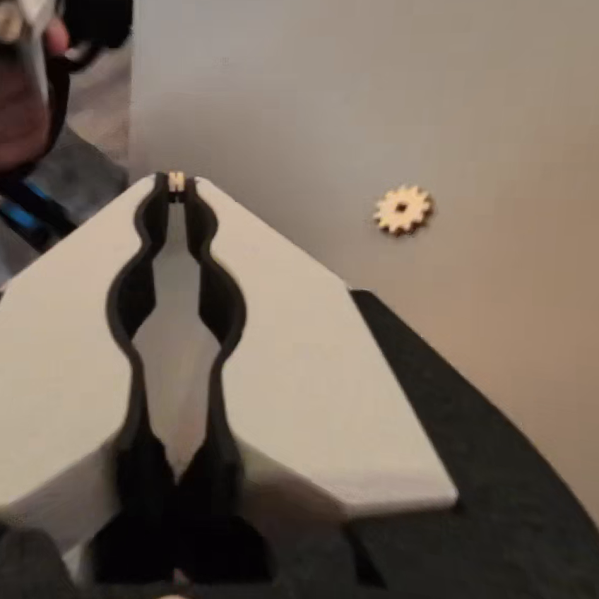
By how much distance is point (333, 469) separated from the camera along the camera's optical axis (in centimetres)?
7.2

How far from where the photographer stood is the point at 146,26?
16.66 inches

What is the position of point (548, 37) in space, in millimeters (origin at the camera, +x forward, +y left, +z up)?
(226, -88, 99)

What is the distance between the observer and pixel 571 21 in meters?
0.22

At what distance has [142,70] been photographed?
0.39 m

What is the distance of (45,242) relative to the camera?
1.14 m

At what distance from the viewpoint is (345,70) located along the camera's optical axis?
27.4cm

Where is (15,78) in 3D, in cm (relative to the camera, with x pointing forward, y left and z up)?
(23.2, 13.2, 10.2)

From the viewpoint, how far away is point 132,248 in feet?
0.33

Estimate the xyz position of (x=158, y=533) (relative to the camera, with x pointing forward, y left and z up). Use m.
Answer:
(0.192, 0.050, -0.077)

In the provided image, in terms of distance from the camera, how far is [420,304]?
197 mm

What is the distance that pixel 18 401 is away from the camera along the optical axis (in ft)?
0.23
